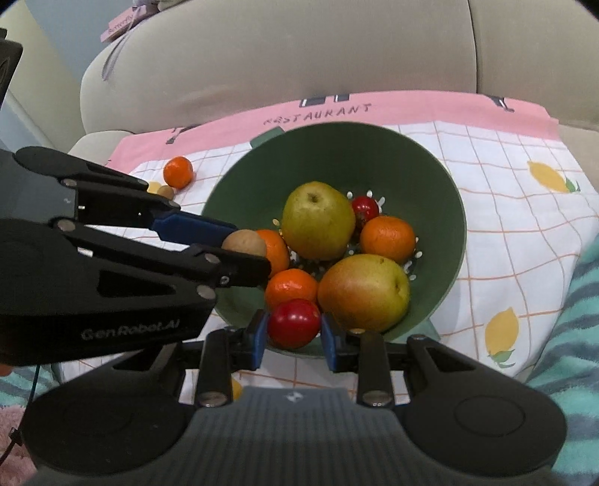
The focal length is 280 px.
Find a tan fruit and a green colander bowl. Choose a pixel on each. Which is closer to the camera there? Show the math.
Tan fruit: at (243, 242), depth ≈ 15.2 cm
Green colander bowl: at (337, 157), depth ≈ 24.9 cm
Compare the depths: 15.2 < 24.9
Answer: tan fruit
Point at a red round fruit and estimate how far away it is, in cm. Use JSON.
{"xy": [294, 323], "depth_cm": 13.3}
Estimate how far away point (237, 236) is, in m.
0.155
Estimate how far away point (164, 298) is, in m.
0.074
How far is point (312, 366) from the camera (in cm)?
20.8
